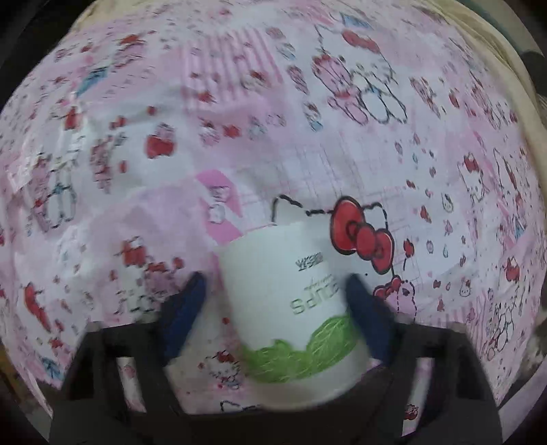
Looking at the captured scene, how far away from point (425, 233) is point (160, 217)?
0.198m

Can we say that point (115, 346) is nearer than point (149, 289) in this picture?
Yes

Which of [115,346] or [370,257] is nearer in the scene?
[115,346]

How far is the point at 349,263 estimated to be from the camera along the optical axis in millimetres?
131

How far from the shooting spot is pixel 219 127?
0.457 ft

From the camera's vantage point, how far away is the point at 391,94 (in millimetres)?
152

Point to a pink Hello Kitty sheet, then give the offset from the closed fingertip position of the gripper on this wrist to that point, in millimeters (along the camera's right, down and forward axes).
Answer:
[307,136], offset (23, -93, 9)

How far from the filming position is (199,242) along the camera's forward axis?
12.9cm

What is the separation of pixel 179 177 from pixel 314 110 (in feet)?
0.361

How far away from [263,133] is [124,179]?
0.112 m

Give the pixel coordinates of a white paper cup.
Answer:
(291, 301)

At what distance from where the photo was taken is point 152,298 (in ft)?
0.394

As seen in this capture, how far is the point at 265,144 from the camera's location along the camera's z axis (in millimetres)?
139

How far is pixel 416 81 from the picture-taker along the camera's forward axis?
16.0cm

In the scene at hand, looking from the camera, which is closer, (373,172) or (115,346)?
(115,346)

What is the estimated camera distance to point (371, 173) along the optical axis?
139 mm

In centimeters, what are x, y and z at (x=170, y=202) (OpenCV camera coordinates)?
(-7.1, -1.2, 13.2)

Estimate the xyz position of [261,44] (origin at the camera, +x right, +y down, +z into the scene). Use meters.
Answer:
(-0.012, -0.164, 0.147)

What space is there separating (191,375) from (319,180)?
171 millimetres
